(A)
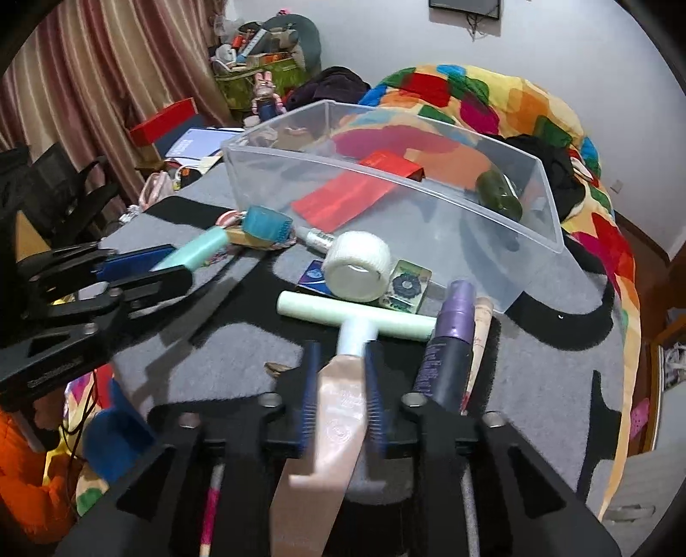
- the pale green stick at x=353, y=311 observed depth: 6.0 inches.
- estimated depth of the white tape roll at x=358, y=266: 5.6 inches.
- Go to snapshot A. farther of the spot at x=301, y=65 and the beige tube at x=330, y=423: The spot at x=301, y=65.
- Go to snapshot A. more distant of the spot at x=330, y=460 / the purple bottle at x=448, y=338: The purple bottle at x=448, y=338.
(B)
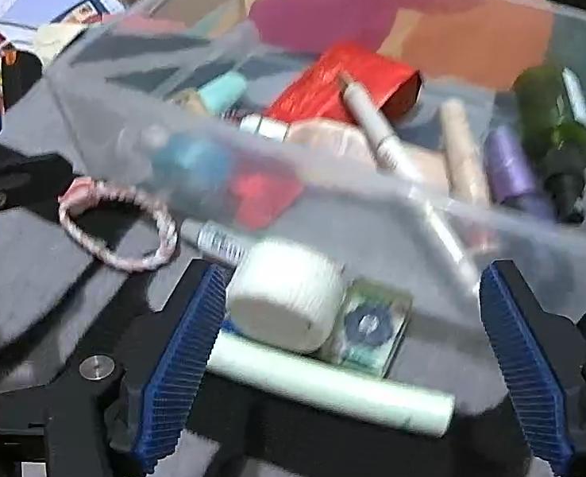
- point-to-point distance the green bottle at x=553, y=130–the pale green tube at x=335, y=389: 6.0 inches.
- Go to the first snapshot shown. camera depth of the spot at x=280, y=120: 8.7 inches.
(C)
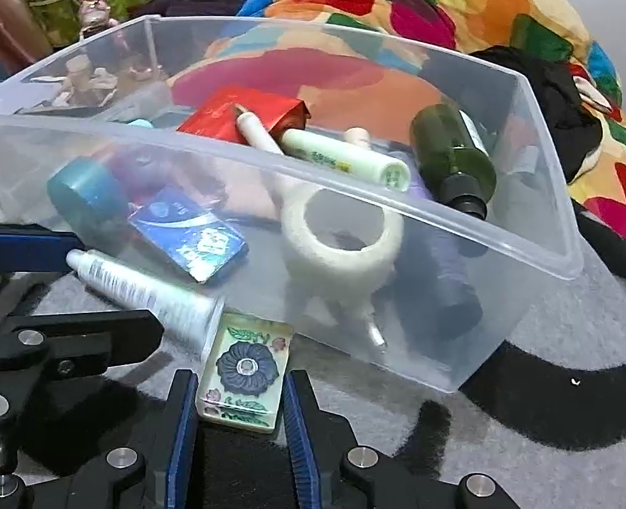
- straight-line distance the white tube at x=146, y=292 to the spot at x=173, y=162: 2.2 inches.
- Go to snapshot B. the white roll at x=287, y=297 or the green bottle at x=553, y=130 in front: The white roll.
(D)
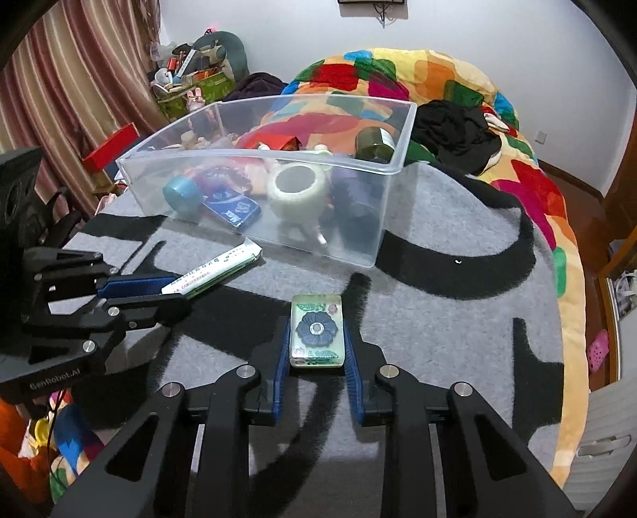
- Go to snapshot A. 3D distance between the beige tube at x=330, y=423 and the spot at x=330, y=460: 0.7 inches.
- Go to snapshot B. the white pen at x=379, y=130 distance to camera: 8.8 inches.
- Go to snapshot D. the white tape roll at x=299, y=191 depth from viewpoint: 4.9 inches.
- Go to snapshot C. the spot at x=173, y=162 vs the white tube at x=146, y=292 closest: The spot at x=173, y=162.
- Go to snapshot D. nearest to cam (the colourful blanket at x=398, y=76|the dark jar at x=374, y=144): The dark jar.
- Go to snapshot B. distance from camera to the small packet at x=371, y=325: 7.2 inches.
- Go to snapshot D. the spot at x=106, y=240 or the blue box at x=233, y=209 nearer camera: The blue box at x=233, y=209.
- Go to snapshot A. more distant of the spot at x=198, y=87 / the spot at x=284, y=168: The spot at x=198, y=87.
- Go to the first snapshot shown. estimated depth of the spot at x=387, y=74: 51.1 inches.
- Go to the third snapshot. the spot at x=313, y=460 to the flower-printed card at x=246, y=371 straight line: 1.8 inches.
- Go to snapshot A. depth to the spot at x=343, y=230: 7.6 inches.
